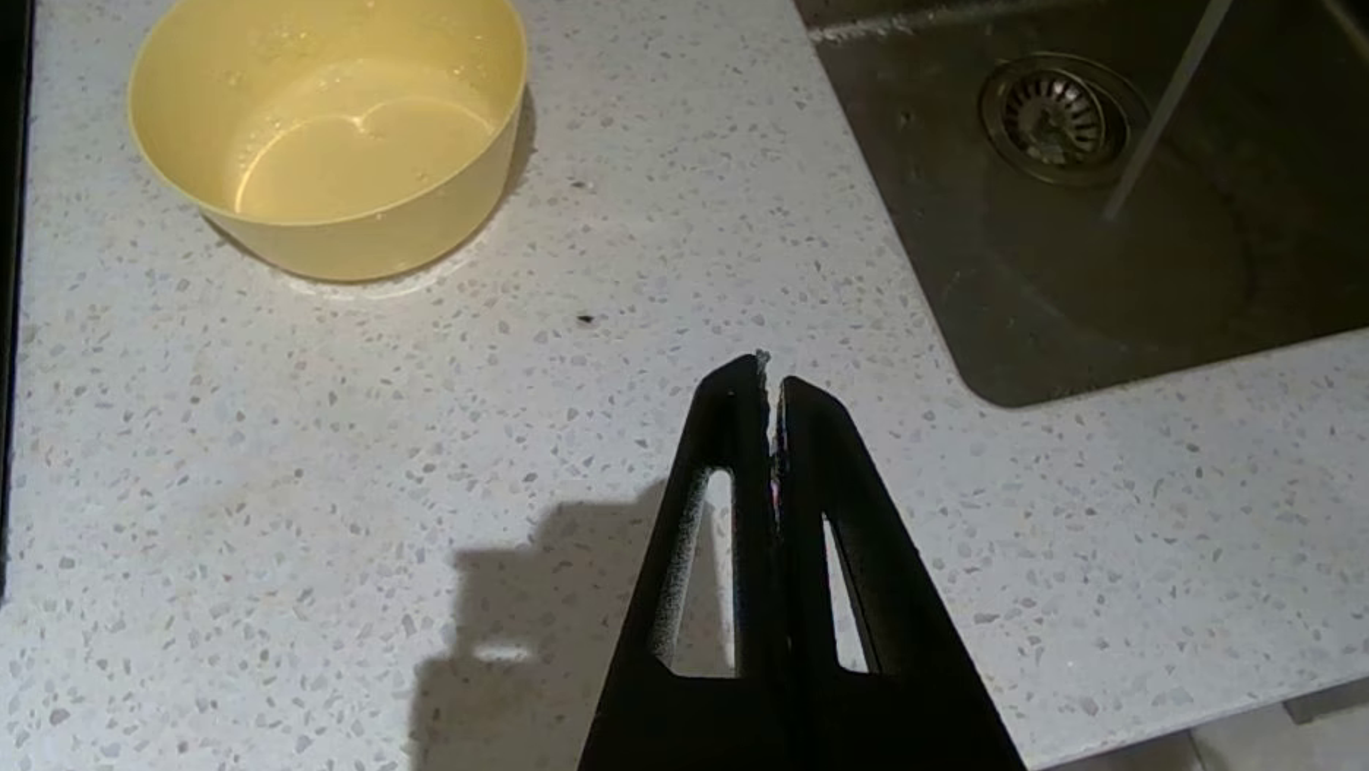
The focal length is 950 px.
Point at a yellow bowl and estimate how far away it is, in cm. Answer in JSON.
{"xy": [329, 100], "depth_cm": 35.7}
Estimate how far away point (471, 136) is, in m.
0.348
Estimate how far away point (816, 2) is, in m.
0.666
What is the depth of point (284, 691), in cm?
25.4
